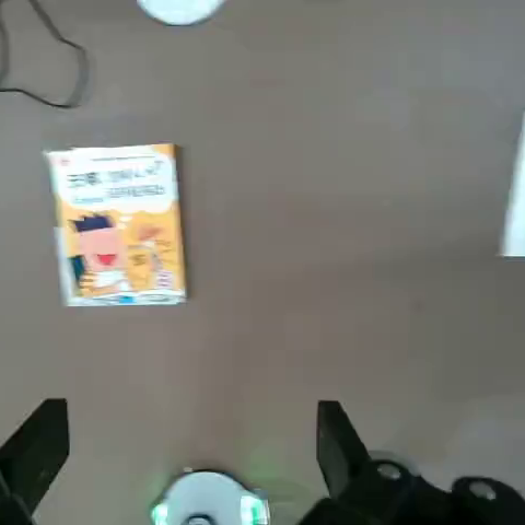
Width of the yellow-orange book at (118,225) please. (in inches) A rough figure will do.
7
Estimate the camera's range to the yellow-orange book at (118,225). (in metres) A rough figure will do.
0.63
